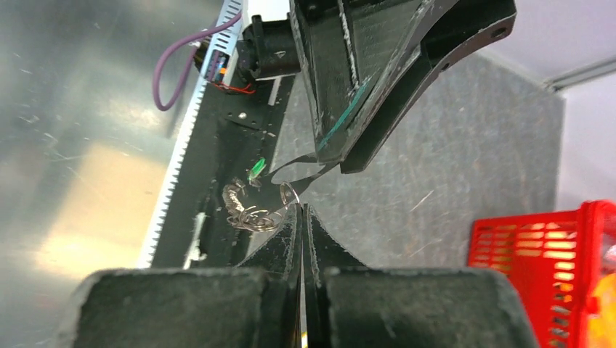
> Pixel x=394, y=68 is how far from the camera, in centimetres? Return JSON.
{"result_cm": 14}
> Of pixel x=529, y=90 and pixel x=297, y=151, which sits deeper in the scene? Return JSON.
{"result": "pixel x=529, y=90"}
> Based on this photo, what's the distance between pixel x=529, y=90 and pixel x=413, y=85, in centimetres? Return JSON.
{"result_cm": 79}
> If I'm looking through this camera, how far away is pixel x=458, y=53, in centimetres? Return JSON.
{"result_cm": 17}
